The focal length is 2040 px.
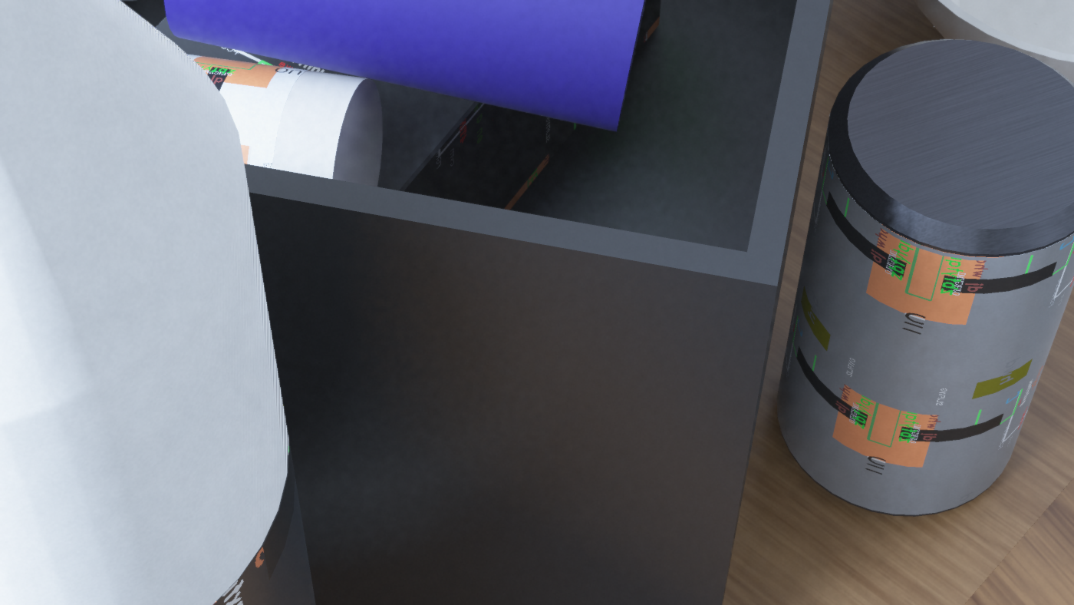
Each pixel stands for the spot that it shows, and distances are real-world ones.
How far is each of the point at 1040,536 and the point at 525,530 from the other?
0.510 ft

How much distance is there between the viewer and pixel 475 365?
0.427 metres

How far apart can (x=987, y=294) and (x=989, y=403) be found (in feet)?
0.161

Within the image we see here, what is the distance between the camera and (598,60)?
469 millimetres

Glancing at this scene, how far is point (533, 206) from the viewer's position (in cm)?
61.0

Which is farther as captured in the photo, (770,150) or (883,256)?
(883,256)

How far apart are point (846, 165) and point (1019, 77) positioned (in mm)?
50

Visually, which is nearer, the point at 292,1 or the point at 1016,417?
the point at 292,1

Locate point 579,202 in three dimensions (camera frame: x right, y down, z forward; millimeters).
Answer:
(13, -30, 611)

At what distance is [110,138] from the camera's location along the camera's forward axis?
0.288 m

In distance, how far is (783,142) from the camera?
1.328ft

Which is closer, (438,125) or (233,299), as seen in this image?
(233,299)

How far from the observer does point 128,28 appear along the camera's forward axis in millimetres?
302

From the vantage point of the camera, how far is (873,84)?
47.9 cm

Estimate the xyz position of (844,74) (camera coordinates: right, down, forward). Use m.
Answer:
(0.097, -0.072, 0.647)

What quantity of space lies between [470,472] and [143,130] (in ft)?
0.601

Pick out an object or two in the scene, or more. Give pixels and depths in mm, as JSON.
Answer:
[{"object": "can", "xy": [930, 275], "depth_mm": 464}]

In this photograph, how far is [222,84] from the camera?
0.493m
